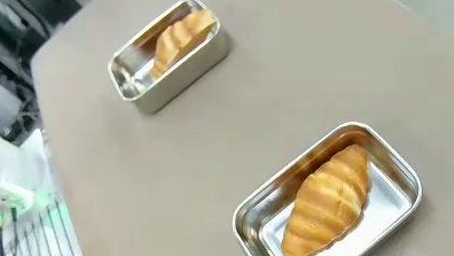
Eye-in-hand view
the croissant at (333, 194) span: 13.1cm.
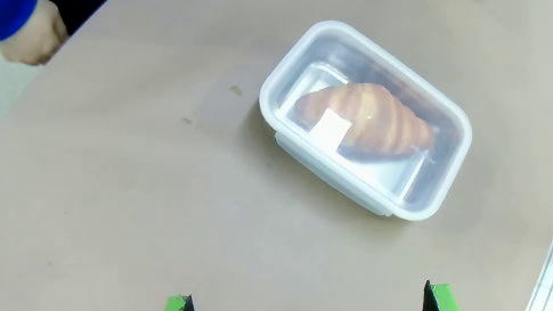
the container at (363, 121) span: 19.3cm.
